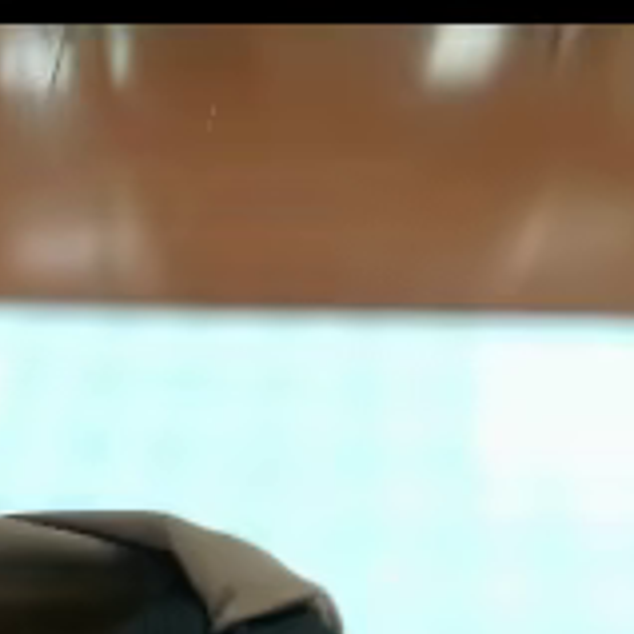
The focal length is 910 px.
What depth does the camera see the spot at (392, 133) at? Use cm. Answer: Its depth is about 83.9 cm.
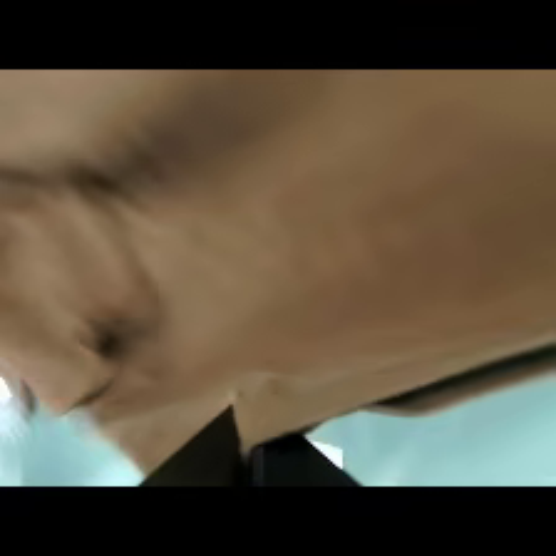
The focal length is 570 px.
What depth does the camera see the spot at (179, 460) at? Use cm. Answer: Its depth is about 14.4 cm.
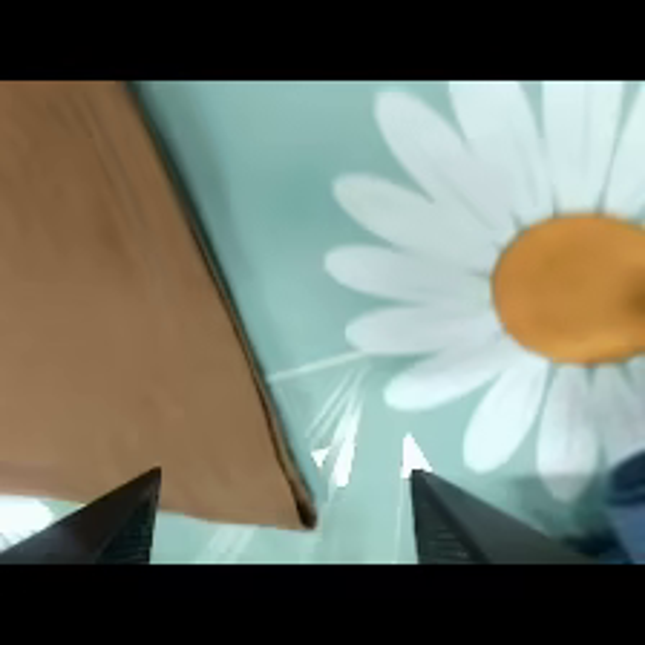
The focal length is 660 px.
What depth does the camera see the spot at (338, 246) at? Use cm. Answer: Its depth is about 19.1 cm.
